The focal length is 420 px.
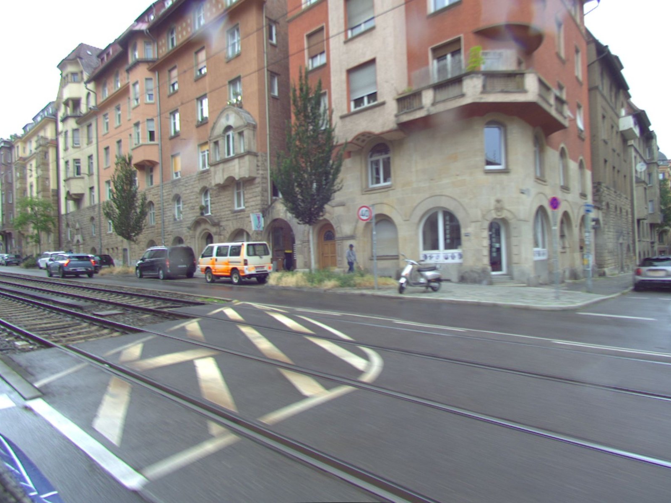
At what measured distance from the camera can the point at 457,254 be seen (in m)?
17.3

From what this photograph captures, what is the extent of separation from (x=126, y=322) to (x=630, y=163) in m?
48.3

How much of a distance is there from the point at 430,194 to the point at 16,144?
234 ft

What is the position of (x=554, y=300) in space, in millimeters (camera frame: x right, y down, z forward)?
(5706, 1247, 10770)

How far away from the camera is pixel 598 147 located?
28.9 meters

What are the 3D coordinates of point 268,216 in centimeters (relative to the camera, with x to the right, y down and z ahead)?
(-400, -201, 2520)

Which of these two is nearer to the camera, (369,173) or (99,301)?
(99,301)

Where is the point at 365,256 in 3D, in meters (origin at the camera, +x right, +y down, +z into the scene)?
(1.47, 0.25, 20.46)

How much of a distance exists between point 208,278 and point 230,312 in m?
12.0

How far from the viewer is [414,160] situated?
18.2 metres

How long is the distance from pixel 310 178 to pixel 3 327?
10921 millimetres

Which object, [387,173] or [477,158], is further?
[387,173]

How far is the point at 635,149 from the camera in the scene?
4406 centimetres

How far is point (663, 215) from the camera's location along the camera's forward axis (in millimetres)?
60793

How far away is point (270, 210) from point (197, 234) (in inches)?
334

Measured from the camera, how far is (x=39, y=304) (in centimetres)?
1330

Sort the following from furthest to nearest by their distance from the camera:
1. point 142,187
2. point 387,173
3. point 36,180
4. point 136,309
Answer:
point 36,180
point 142,187
point 387,173
point 136,309

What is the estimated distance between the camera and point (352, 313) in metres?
9.38

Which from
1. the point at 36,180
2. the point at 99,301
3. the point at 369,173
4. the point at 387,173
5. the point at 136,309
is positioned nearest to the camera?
the point at 136,309

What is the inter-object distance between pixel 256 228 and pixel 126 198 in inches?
456

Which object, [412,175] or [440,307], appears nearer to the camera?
[440,307]

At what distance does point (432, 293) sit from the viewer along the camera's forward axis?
1326 cm

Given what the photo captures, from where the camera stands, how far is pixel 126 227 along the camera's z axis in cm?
2995
